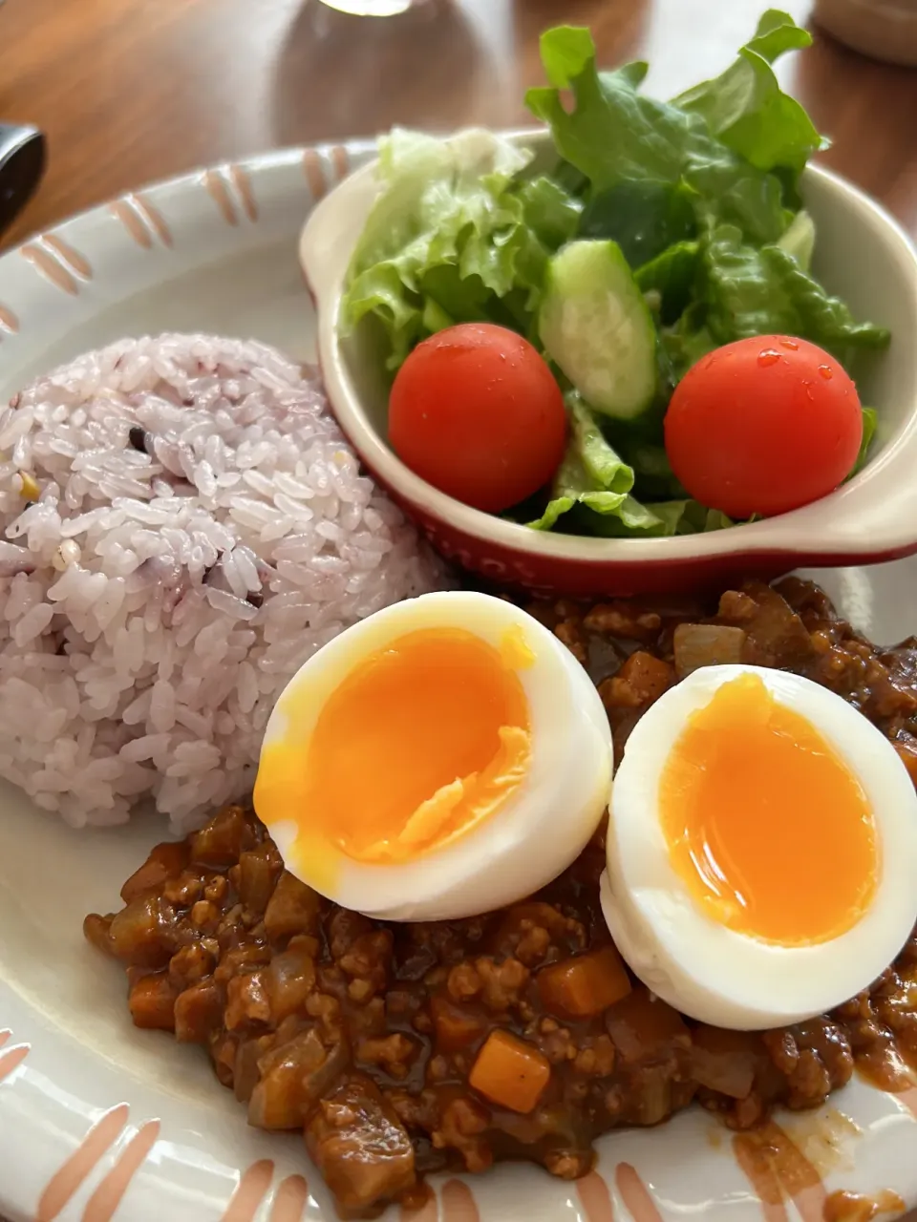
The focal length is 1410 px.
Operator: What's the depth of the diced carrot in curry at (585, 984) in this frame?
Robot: 0.194 m
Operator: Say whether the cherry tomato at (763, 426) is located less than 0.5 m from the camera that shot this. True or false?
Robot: true
